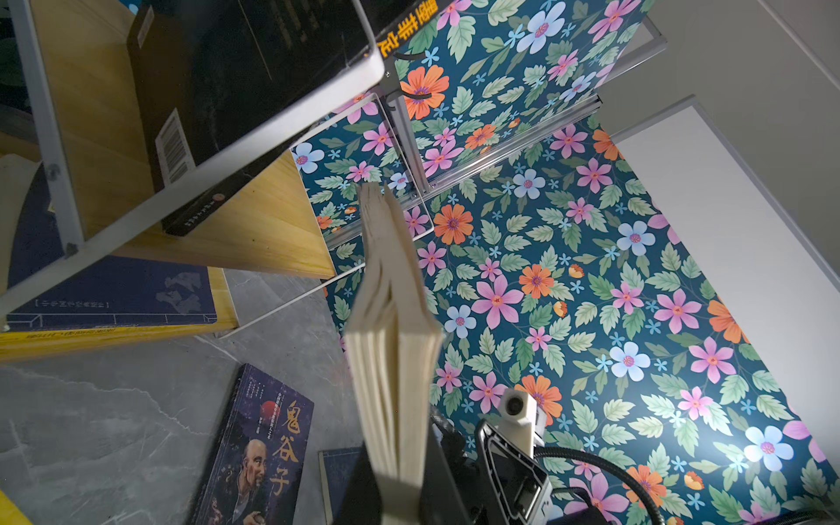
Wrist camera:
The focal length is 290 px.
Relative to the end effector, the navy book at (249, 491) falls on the left.
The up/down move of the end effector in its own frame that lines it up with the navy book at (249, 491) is 32.0 cm down.
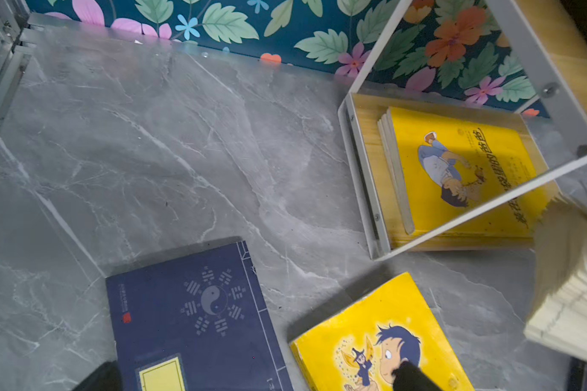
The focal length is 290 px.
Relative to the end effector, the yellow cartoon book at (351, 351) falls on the right.
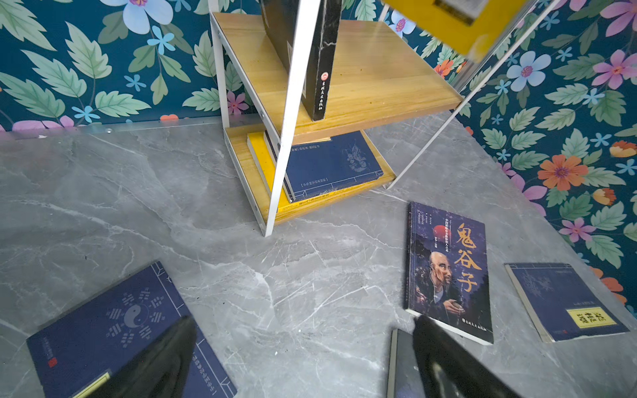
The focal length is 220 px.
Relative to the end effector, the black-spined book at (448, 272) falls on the right.
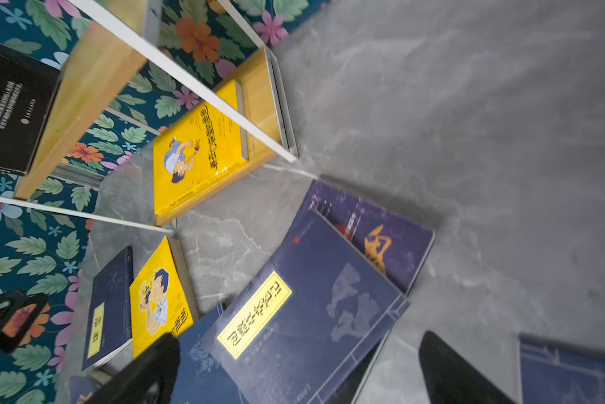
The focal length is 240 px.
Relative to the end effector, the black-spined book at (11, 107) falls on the left.
